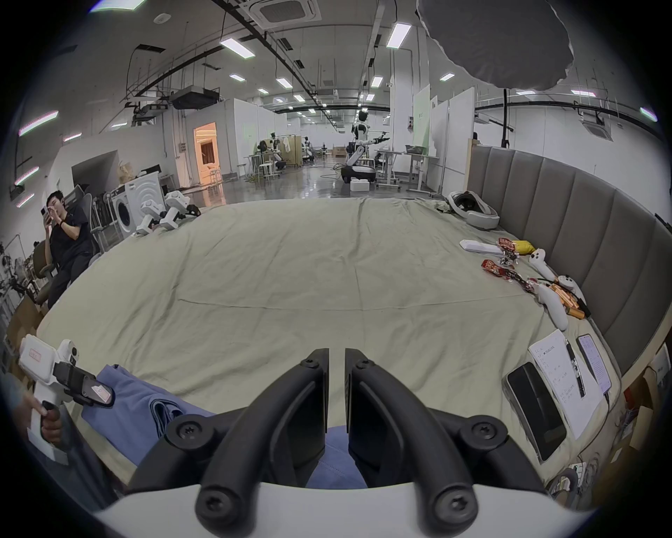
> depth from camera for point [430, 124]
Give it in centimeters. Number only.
271.2
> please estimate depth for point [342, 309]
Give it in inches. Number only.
13.1
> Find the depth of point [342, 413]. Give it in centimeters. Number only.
19.1
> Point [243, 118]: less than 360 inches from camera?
Yes
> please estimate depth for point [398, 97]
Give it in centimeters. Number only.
405.0
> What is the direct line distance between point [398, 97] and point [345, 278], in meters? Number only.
6.296
